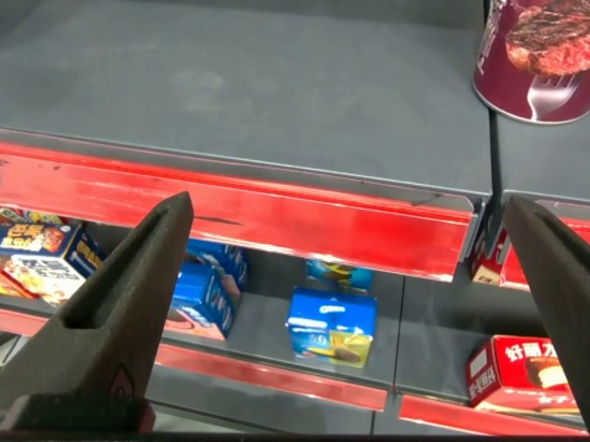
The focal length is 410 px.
**Question:** the point at (355, 279) further than 140 cm from cam
Answer in JSON.
**Answer:** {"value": false}

**Question:** Which one is more in the foreground, the point at (340, 50) or the point at (554, 107)? Answer in JSON.
**Answer:** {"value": "point at (554, 107)"}

**Question:** I'd like the distance from the camera to the point at (13, 268). (Unit: centimetres) Roughly is fine. Answer in JSON.
**Answer:** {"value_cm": 57}

**Question:** Find the depth of the point at (296, 133). (Unit: centimetres) Roughly is fine. Answer in JSON.
**Answer:** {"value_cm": 22}

